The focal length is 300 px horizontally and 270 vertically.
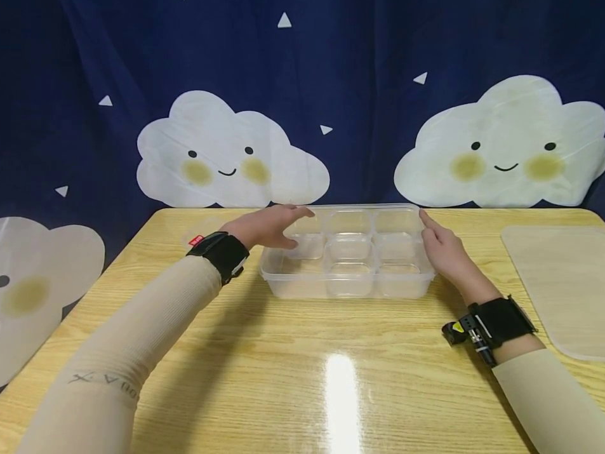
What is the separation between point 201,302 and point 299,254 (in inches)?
10.52

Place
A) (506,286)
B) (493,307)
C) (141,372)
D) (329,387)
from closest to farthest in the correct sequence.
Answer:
(141,372), (493,307), (329,387), (506,286)

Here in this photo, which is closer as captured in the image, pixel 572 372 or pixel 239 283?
pixel 572 372

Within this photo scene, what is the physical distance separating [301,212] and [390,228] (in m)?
0.209

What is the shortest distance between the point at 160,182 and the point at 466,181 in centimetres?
70.0

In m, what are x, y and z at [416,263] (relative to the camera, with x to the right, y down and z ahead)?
(0.206, 0.074, 0.536)

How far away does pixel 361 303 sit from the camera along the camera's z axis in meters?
0.501

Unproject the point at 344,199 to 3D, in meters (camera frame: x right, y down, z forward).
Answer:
(0.097, -0.068, 0.686)

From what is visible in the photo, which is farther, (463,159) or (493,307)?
(463,159)

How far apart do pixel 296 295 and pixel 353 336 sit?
126 mm

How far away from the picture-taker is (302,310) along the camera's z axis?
50.8cm

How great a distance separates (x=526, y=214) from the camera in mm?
612

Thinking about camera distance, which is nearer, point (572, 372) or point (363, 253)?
point (572, 372)

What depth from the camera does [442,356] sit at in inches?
16.37

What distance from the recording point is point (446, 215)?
0.632 metres

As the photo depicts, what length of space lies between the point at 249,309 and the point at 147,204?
1.414ft

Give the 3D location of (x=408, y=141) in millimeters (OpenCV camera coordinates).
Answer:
(215, -191, 598)

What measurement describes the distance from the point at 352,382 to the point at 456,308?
206 mm

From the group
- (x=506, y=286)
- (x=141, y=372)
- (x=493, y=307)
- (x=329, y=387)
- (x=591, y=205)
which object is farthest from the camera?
(x=591, y=205)

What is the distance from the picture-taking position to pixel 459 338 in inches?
16.21

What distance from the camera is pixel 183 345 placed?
1.601 feet

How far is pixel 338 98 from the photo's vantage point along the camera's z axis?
21.58 inches

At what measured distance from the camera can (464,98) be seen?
0.539m
